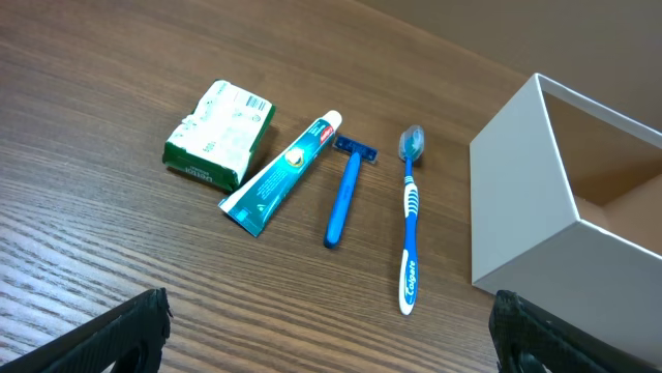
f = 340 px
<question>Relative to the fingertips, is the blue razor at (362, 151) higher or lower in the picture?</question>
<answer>In the picture, the blue razor at (362, 151) appears higher than the fingertips.</answer>
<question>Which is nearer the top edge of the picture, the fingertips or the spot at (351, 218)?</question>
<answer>The spot at (351, 218) is closer to the top edge than the fingertips.</answer>
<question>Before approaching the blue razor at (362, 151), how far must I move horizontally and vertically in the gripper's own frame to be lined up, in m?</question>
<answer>It's 0.028 metres right and 0.036 metres down in the gripper's frame.</answer>
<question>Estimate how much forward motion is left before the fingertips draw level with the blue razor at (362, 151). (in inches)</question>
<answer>8.9 inches ahead.</answer>
